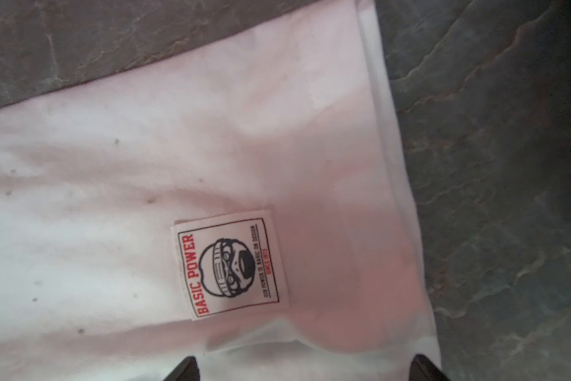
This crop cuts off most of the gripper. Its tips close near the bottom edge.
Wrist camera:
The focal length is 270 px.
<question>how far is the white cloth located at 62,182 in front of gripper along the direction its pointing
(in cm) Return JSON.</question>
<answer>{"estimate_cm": 5.5}</answer>
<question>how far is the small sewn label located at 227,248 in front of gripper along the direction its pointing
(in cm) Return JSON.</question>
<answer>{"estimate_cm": 3.6}</answer>
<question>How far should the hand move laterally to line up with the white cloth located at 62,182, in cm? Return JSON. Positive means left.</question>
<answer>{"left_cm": 10.6}</answer>
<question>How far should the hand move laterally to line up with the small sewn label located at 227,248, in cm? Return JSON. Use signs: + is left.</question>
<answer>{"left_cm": 3.0}</answer>
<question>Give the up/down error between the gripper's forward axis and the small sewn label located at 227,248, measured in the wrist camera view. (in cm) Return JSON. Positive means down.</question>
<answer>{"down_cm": -2.6}</answer>
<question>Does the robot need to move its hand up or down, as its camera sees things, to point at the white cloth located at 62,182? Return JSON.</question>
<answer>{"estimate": "up"}</answer>
